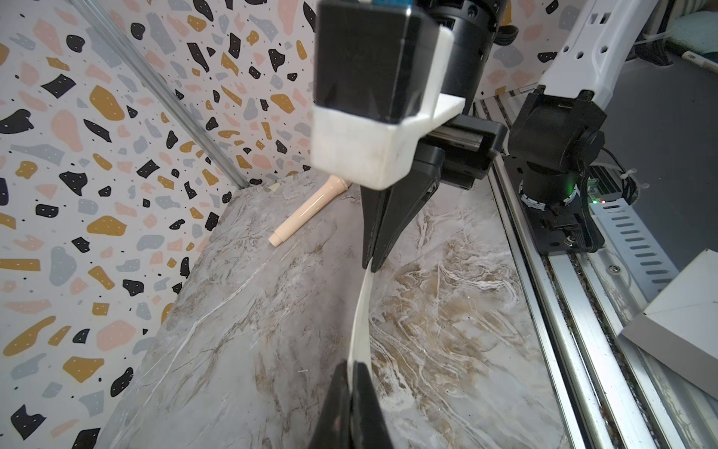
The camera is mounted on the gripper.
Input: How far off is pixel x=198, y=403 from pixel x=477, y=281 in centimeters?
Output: 47.2 cm
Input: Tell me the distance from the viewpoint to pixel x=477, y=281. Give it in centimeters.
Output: 35.4 cm
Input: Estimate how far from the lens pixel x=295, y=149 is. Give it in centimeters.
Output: 75.2 cm
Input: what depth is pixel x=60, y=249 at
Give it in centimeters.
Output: 45.4 cm
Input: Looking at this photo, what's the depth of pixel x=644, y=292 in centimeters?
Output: 27.8 cm
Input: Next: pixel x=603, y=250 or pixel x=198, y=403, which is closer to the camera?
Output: Pixel x=603, y=250
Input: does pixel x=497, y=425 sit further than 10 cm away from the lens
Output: Yes
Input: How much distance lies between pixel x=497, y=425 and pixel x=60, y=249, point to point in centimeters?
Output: 72.7 cm
